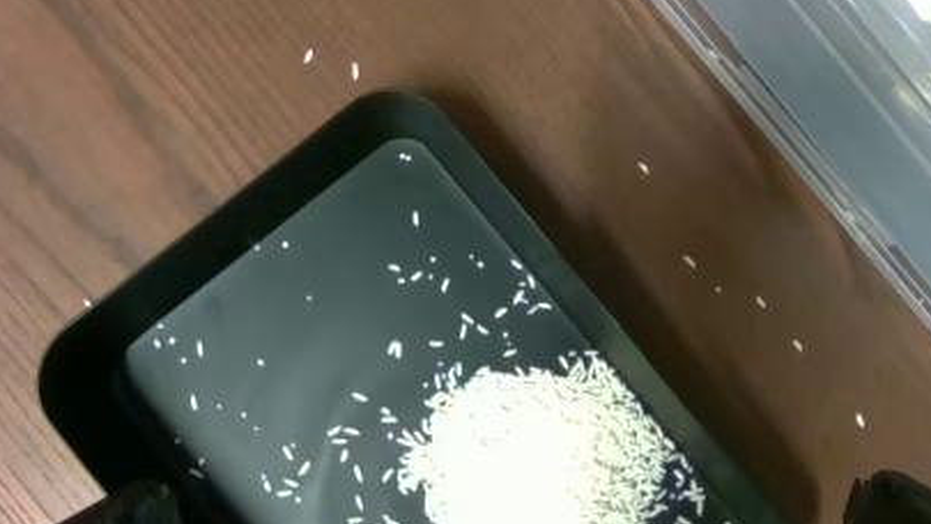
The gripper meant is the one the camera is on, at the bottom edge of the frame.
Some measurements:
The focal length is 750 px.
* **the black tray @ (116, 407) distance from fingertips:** 0.272 metres
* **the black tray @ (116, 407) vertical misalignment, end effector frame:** 0.123 metres down
